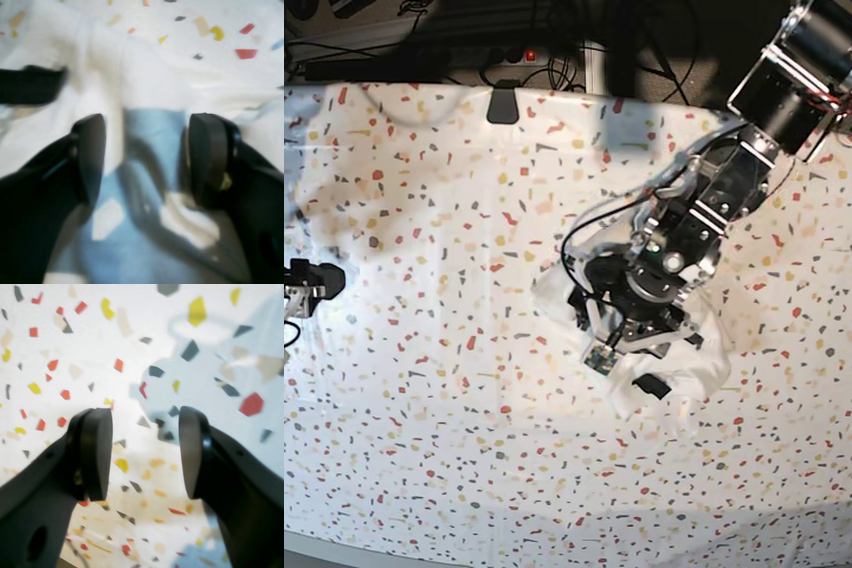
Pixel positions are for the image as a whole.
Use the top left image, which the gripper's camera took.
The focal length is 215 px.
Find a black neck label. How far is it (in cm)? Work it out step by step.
Position in the image: (18, 85)
Edge pixels: (19, 69), (19, 104)
Size in the image = 104 - 69 = 35 px
Real size ≈ 2.6 cm
Distance from the camera = focal length · real size / size in the image = 215 · 2.6 / 35 = 16.0 cm
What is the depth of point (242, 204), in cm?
8.1
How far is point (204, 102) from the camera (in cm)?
13.6
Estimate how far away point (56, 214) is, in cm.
7.8
